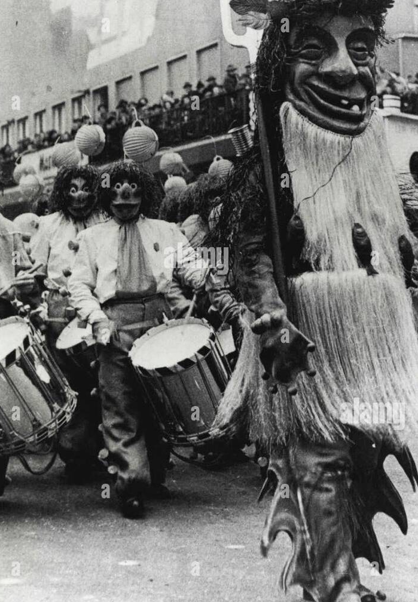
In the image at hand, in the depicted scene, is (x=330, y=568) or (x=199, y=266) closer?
(x=330, y=568)

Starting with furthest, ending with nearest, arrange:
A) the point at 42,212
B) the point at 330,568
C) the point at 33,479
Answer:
the point at 42,212, the point at 33,479, the point at 330,568

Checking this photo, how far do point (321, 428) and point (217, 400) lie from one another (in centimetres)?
186

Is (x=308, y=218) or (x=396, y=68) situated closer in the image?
(x=308, y=218)

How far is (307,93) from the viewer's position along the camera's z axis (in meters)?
3.47

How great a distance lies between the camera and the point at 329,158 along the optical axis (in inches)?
136

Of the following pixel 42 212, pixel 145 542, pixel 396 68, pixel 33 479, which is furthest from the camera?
pixel 396 68

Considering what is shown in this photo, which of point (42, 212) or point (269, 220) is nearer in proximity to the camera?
point (269, 220)

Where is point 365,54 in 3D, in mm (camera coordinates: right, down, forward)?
(573, -906, 3528)

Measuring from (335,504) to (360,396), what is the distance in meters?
0.38

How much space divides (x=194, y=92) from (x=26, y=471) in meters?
10.7

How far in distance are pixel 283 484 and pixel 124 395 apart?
211cm

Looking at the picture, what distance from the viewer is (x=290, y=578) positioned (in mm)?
3384

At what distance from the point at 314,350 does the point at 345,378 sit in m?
0.17

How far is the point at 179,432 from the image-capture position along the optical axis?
525 centimetres

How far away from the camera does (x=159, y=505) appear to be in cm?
560

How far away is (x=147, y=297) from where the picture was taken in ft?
18.2

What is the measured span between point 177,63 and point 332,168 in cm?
1389

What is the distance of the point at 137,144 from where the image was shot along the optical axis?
320 inches

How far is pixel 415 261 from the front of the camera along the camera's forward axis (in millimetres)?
3712

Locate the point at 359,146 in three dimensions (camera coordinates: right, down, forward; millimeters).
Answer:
(546, -565, 3500)

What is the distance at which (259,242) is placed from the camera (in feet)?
11.2

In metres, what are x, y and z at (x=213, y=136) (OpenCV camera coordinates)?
(0.07, -2.79, 16.26)
